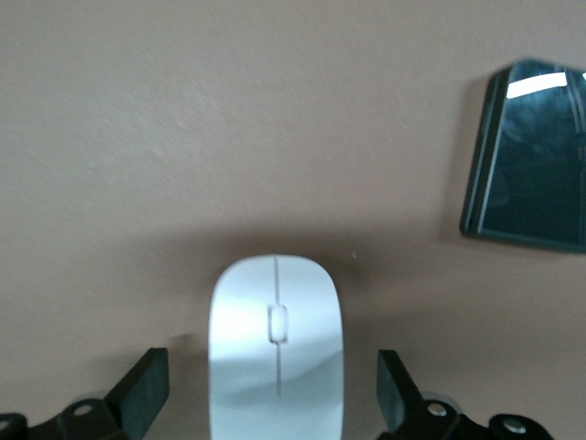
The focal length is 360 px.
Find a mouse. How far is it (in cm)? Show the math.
Location: (276, 338)
Opposite edges: (209, 346), (342, 346)
Size in pixels = 342 - 209 = 133 px
Actual size ≈ 5.8 cm
Depth = focal length * actual size / size in pixels = 360 * 5.8 / 133 = 15.7 cm
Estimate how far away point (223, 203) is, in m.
0.168
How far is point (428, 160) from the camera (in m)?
0.179
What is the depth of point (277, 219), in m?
0.172
